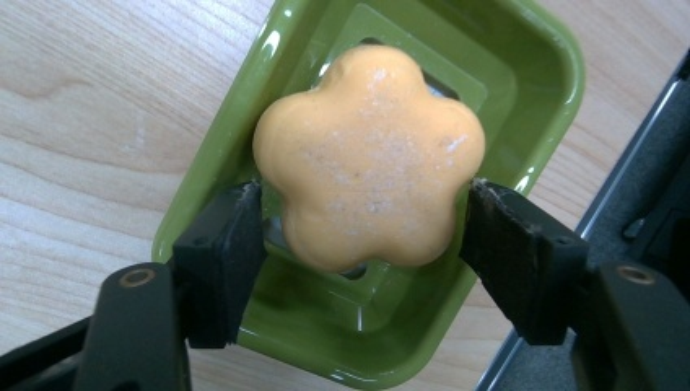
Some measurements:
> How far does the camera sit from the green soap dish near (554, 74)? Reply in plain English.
That's 11.0 cm.
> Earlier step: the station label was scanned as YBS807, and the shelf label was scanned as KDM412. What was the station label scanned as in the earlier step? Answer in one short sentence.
The station label was scanned as YBS807.
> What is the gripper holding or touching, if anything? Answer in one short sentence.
The gripper's fingers are around an orange flower-shaped soap.
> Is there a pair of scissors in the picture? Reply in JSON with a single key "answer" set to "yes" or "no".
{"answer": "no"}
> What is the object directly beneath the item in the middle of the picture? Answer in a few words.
A green soap dish
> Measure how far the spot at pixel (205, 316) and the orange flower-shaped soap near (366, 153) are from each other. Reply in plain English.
4.6 cm or so.
